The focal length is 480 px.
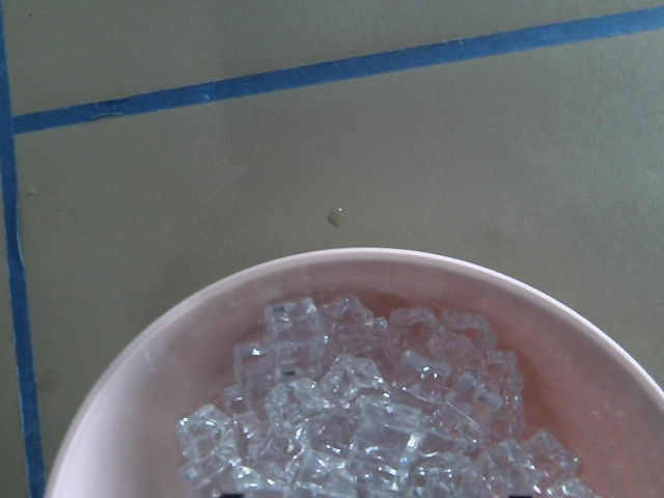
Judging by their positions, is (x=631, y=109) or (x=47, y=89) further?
(x=47, y=89)

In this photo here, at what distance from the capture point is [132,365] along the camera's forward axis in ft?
0.485

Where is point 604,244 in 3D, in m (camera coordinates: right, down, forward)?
(0.127, -0.001, 0.224)

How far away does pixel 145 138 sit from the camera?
24.8cm

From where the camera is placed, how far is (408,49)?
23.4 cm

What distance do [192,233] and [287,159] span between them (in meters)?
0.062

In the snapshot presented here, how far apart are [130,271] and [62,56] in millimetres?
120

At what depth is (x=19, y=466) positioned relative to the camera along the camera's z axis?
0.254m

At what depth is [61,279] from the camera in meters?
0.252

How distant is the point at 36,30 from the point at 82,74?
0.120ft

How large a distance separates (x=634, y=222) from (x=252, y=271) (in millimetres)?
184

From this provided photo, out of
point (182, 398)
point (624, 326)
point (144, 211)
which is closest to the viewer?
point (182, 398)

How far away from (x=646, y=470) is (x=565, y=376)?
3.8cm

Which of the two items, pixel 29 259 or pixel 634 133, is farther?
pixel 29 259

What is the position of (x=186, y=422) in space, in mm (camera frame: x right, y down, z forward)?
(-60, 72, 197)

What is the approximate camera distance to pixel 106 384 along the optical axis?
0.144 meters

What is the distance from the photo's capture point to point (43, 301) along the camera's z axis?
0.831 ft

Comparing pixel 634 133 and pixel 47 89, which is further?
pixel 47 89

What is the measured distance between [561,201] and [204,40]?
19.4 cm

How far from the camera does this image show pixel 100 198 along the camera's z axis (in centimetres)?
25.0

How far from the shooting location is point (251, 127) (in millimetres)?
242

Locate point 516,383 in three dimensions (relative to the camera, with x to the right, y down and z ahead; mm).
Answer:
(69, 52, 182)

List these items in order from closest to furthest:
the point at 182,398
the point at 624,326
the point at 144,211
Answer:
1. the point at 182,398
2. the point at 624,326
3. the point at 144,211
